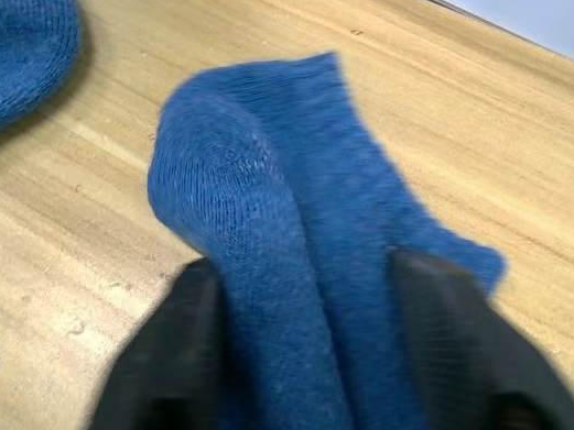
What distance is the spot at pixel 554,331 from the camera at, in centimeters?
10.2 cm

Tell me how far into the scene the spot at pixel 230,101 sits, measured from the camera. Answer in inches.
4.5 in

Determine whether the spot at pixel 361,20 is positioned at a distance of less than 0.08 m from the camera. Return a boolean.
false

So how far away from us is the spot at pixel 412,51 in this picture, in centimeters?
13.5 cm

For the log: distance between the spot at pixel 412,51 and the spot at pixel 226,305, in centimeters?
10.0 cm

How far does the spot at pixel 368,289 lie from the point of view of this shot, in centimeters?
9.2 cm

